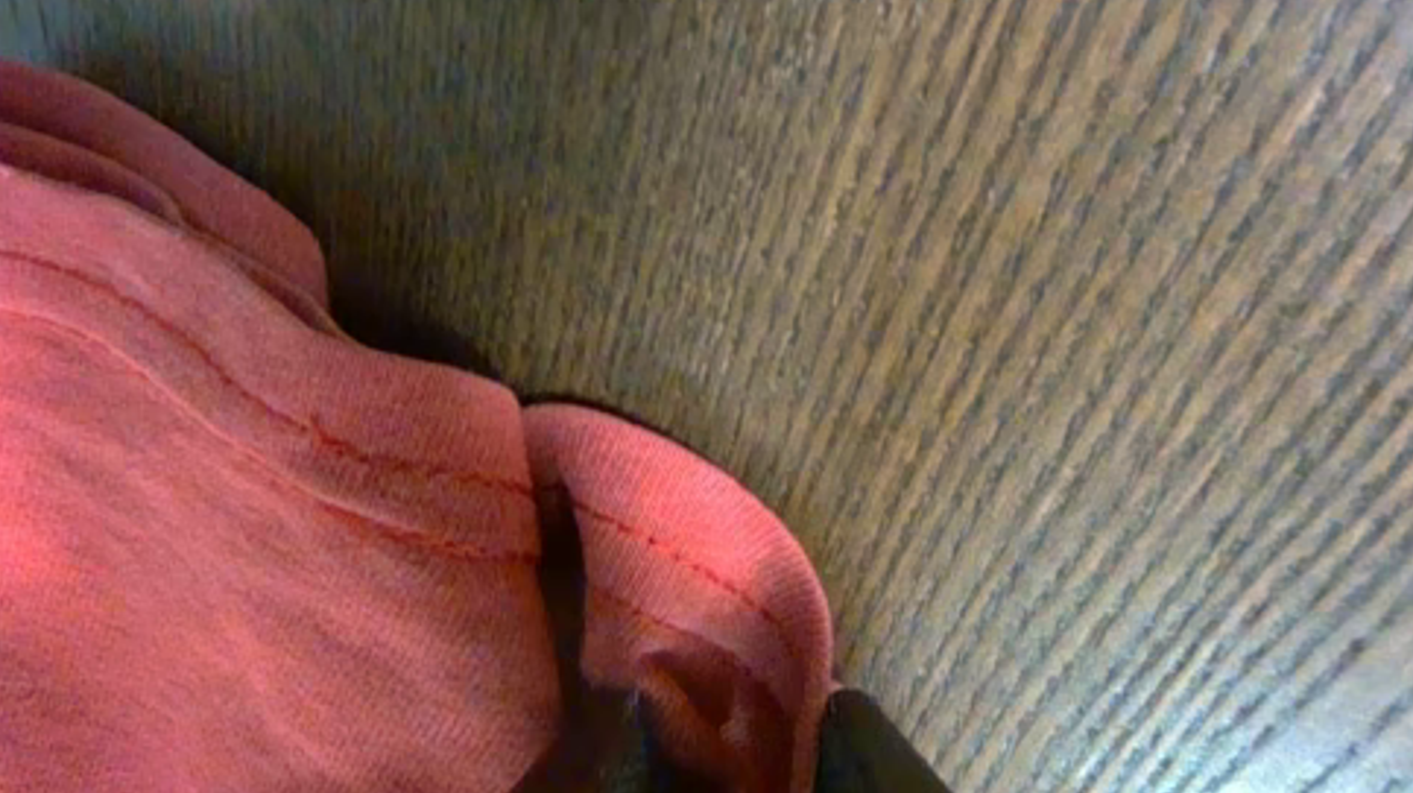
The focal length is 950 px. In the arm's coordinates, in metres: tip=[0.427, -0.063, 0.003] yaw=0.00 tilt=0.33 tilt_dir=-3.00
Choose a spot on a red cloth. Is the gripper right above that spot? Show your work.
Red cloth: at (217, 493)
Spot straight below the gripper: (723, 735)
Gap right in the picture ≈ -0.055 m
Gap up in the picture ≈ 0.019 m
Picture right, in the arm's axes = (cos(yaw), sin(yaw)) = (cos(0.00), sin(0.00)) = (1.000, 0.000)
Picture up, in the arm's axes = (-sin(yaw), cos(yaw)) = (0.000, 1.000)
Move = gap right × picture right + gap up × picture up = -0.055 × (1.000, 0.000) + 0.019 × (0.000, 1.000) = (-0.055, 0.019) m
Goal = tip + move = (0.427, -0.063) + (-0.055, 0.019) = (0.372, -0.044) m
Distance to move = √((-0.055)² + 0.019²) = 0.058 m
Lined up (within 0.02 m)? 0.058 ≥ 0.02, so no
